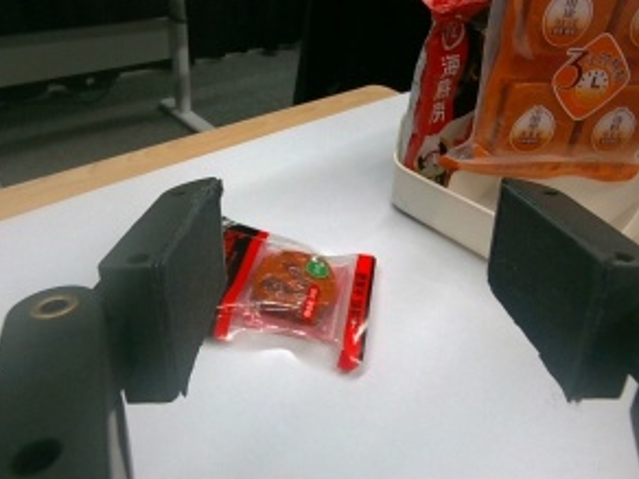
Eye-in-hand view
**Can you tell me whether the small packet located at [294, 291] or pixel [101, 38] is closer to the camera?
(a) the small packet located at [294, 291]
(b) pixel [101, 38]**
(a)

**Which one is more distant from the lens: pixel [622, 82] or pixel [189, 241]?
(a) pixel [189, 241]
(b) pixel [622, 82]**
(b)

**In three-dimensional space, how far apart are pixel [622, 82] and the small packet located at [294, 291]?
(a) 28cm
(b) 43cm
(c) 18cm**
(a)

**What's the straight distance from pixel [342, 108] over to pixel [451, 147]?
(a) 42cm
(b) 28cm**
(b)

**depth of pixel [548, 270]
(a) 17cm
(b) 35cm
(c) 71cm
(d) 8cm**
(d)

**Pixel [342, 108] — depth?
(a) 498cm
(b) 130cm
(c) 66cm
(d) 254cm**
(c)

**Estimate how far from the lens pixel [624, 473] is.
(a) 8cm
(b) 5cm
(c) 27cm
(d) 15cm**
(c)

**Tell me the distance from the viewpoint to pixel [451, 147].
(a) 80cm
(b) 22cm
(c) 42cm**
(c)

